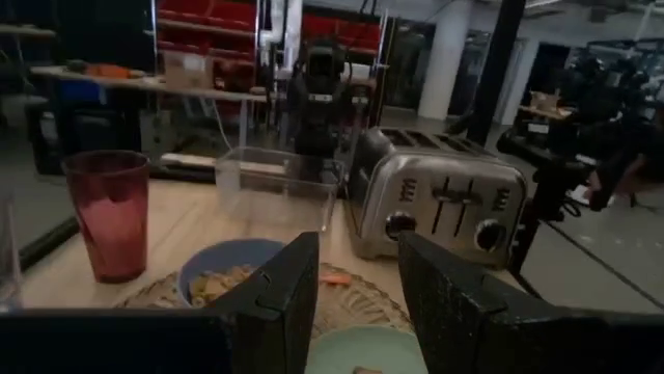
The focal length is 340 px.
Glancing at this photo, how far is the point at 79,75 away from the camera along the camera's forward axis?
8.618ft

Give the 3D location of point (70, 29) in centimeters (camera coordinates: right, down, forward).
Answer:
(-306.5, -186.0, 385.7)

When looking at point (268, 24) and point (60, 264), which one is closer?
point (60, 264)

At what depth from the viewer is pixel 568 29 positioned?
16.113 feet

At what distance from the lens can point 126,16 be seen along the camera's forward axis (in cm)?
402.2

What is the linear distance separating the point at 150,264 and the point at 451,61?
18.522 ft

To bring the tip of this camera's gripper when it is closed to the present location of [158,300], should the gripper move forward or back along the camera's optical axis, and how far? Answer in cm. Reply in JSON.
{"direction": "forward", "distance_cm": 30.0}

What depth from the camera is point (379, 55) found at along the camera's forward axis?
4492 millimetres

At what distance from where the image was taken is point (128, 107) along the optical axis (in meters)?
2.86

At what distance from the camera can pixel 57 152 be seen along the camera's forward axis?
2.64 meters

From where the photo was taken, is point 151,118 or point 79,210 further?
point 151,118

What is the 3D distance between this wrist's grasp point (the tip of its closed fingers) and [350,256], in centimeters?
47.3

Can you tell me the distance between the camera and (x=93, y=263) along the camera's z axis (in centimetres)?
42.5

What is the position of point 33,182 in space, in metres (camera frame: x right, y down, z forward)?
(-2.261, -0.058, 2.501)

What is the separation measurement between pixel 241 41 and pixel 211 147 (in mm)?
1535

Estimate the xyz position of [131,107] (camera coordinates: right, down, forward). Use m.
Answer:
(-1.768, -0.718, 2.902)

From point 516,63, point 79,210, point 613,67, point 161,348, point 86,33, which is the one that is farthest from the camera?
point 516,63

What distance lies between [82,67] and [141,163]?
10.461ft

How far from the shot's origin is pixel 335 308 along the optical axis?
1.451ft

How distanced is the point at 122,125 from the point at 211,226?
2.71 meters

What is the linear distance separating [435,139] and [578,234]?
3.23 m

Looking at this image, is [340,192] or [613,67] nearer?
[340,192]

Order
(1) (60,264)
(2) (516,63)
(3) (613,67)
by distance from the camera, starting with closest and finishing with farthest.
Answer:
(1) (60,264)
(3) (613,67)
(2) (516,63)

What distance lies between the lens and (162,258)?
497 mm

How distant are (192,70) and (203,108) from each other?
1.33 meters

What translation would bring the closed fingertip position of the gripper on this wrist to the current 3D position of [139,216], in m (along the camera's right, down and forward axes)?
(-0.258, 0.015, 0.315)

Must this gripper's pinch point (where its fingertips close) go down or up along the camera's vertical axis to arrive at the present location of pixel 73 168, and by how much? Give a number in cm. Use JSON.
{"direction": "up", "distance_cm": 4.4}
